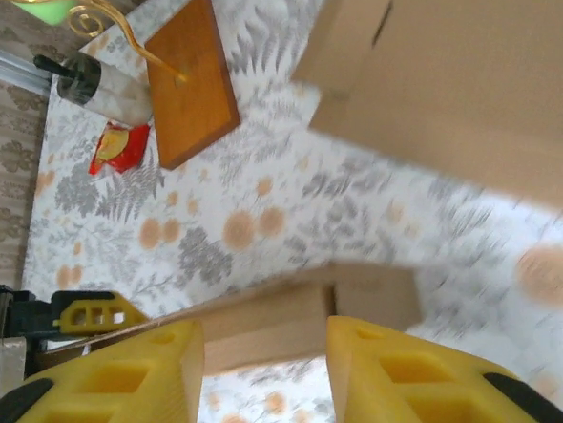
[request] Measure the sideways offset of the box @ (305, 319) from the jaws.
1) right 2 cm
2) left 2 cm
[reply] 1
[request] How far does the TCP still need to travel forward to reach the level of the box @ (305, 319)?
1) 6 cm
2) 3 cm
3) 4 cm
4) 2 cm
[reply] 1
